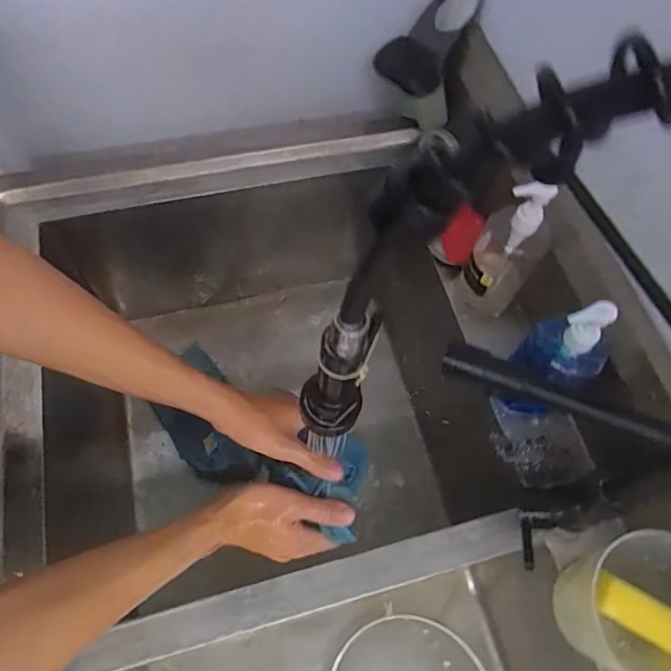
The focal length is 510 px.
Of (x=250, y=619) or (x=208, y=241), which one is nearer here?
(x=250, y=619)

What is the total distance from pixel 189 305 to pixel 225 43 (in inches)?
17.76

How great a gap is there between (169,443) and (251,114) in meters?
0.551

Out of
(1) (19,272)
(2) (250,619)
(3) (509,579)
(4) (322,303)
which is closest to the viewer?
(1) (19,272)

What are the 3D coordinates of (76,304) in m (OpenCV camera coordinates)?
(-0.207, -0.024, 0.408)

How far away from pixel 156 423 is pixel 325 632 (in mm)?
419

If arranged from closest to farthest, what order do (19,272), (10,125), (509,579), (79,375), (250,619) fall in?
(19,272), (79,375), (250,619), (10,125), (509,579)

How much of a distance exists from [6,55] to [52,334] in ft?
1.606

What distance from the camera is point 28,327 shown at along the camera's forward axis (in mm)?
393

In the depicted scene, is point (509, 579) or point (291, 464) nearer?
point (291, 464)

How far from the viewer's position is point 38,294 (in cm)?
38.6

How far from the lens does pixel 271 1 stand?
2.275ft

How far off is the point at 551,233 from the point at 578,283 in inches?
2.34

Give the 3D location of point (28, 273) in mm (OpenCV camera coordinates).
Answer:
(-227, -46, 378)

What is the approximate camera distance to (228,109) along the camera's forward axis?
805 millimetres

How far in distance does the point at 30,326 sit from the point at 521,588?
0.790 meters

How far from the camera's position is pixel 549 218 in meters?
0.528

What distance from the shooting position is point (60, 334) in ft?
1.337

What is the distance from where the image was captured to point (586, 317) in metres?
0.438

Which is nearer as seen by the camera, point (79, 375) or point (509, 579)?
point (79, 375)

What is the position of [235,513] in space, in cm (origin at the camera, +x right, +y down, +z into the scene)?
(-9.3, 16.6, 47.5)

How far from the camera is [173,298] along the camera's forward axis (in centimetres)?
96.9

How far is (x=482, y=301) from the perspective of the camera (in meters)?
0.666
